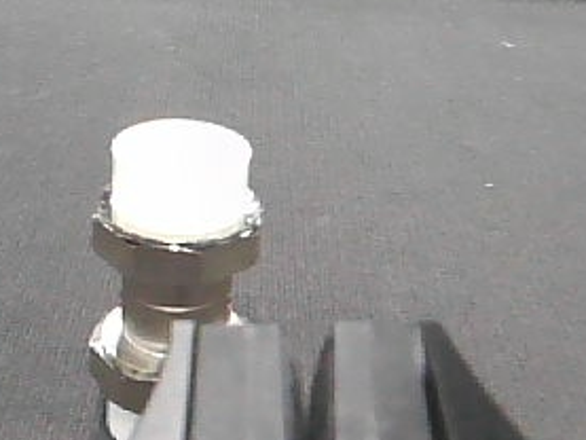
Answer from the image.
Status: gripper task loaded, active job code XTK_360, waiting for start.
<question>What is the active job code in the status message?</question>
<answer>XTK_360</answer>
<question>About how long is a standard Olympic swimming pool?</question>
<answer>An Olympic swimming pool is 50 metres long.</answer>
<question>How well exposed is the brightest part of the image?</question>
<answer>It is overexposed, so the brightest area is washed out with little detail.</answer>
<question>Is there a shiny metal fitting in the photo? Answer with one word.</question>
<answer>Yes</answer>
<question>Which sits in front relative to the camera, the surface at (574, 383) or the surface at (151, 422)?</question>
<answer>the surface at (151, 422)</answer>
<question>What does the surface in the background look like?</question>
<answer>It is a plain grey surface with a fine, fabric-like texture.</answer>
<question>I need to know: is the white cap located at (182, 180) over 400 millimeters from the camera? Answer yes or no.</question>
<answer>no</answer>
